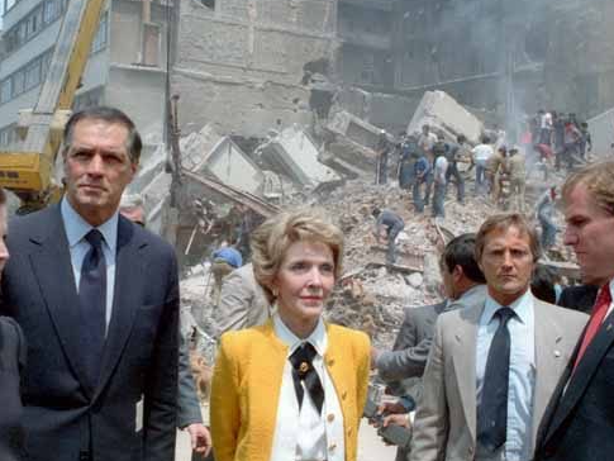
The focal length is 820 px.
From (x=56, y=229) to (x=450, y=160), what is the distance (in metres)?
21.8

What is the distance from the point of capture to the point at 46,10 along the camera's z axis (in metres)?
46.7

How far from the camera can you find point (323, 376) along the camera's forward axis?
2947 millimetres

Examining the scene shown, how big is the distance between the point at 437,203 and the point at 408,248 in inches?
119

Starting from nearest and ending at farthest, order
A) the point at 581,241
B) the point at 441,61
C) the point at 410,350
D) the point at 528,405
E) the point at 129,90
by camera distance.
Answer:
the point at 581,241 → the point at 528,405 → the point at 410,350 → the point at 129,90 → the point at 441,61

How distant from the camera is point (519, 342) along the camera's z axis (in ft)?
11.4

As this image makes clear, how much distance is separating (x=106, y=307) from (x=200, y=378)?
6.77m

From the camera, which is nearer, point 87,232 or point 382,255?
point 87,232

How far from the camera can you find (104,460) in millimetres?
2755

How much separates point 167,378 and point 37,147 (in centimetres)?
1233

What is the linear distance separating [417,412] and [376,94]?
130 feet

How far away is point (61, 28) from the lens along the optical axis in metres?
16.4

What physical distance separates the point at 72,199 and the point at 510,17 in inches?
1658

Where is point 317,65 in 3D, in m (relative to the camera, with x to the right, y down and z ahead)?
(0.52, -8.62, 42.60)

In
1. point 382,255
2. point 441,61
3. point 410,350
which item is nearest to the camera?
point 410,350

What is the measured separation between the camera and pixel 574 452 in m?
2.59

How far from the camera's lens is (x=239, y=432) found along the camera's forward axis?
2.92m

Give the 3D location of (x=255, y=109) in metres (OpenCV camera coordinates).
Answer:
(-2.55, -5.94, 39.93)

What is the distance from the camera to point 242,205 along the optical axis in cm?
2633

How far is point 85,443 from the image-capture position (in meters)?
2.72

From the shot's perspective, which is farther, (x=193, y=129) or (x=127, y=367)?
(x=193, y=129)

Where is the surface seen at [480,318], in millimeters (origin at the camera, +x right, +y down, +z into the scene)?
(744, 379, 3575)
